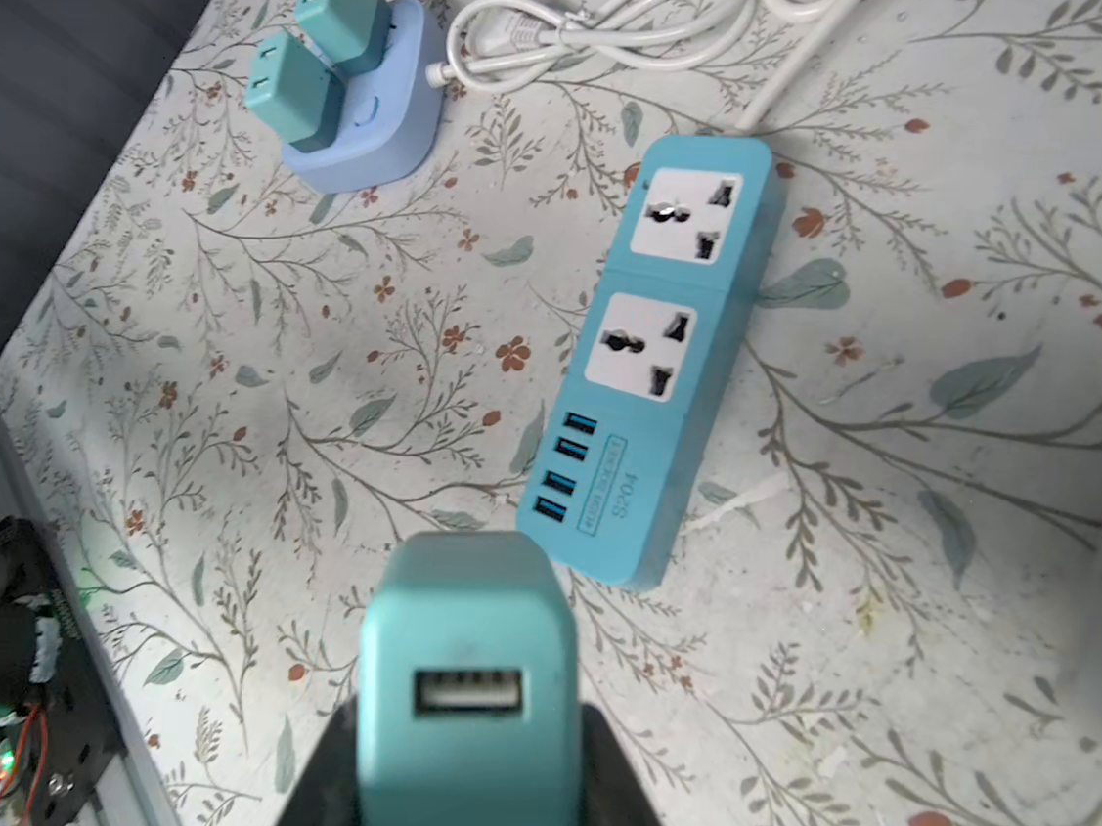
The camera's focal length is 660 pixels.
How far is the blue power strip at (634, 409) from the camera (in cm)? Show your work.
Physical size: about 15.8 cm
Opposite edges: (579, 571), (728, 138)
Apparent size = sqrt((728 - 579)^2 + (571 - 138)^2) = 458 px
Distance = focal length * physical size / apparent size = 660 * 15.8 / 458 = 22.8 cm
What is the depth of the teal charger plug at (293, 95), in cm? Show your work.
Physical size: about 4.4 cm
Opposite edges: (268, 124), (323, 63)
Apparent size = sqrt((323 - 268)^2 + (124 - 63)^2) = 82 px
Distance = focal length * physical size / apparent size = 660 * 4.4 / 82 = 35.4 cm
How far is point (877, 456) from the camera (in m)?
0.216
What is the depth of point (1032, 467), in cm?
19.5
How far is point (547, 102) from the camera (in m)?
0.337
